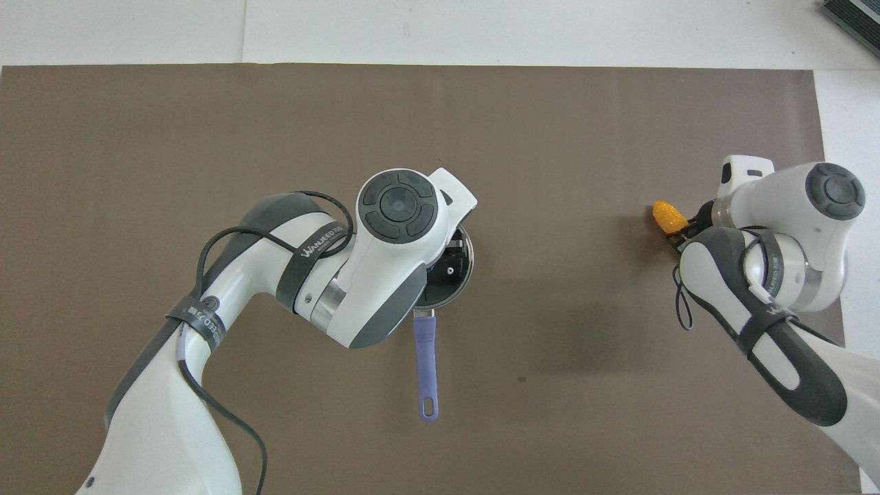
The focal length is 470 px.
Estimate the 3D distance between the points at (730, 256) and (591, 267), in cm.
34.1
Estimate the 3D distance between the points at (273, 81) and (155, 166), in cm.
27.4
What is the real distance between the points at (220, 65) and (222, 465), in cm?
82.2
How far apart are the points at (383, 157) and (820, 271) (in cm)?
68.5
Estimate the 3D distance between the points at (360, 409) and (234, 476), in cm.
49.4
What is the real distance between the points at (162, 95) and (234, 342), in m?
0.505
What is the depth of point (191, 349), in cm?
38.8
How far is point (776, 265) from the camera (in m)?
0.545
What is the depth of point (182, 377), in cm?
37.1
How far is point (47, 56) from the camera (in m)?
0.933
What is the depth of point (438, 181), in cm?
56.7
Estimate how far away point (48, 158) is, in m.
0.896
